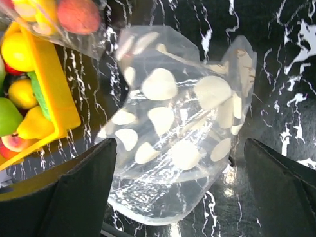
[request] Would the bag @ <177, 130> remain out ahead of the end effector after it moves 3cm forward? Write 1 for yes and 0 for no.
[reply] 1
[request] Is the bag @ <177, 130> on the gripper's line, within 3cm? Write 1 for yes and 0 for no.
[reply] 0
